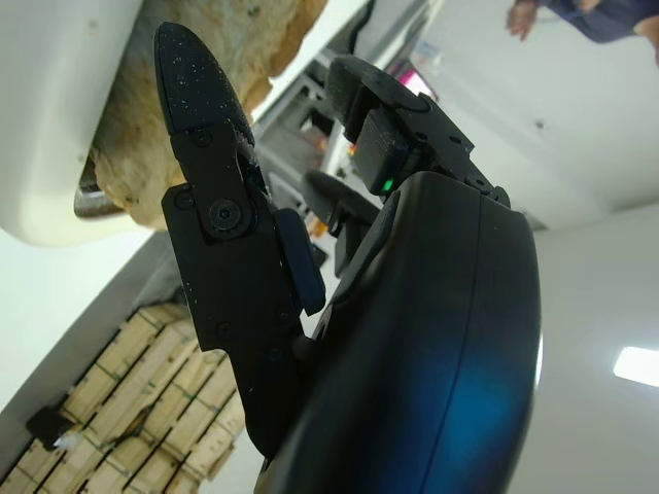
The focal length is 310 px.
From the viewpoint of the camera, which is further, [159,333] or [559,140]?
[559,140]

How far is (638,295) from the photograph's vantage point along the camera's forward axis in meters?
2.344

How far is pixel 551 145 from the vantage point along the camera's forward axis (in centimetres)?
305.4

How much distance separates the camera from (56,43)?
0.262 ft

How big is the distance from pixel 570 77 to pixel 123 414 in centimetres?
453.0

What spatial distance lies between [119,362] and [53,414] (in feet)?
1.765

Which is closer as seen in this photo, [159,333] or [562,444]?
[562,444]

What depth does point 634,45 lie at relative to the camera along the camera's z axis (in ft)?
7.044

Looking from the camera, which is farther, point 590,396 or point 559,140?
point 559,140

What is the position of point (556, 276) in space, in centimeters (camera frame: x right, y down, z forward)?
(232.3, 32.5, 304.3)

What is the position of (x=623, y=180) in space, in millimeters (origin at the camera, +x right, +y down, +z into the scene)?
(2872, -595, 2884)

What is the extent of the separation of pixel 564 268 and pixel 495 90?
73.59 inches

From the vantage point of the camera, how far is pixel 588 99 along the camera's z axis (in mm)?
2581

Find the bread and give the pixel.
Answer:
(133, 154)

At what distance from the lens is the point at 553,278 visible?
3.048 metres

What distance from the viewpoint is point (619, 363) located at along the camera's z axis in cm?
208.6

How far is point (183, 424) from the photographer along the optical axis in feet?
8.477

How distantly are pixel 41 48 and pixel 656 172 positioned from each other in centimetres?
404.2
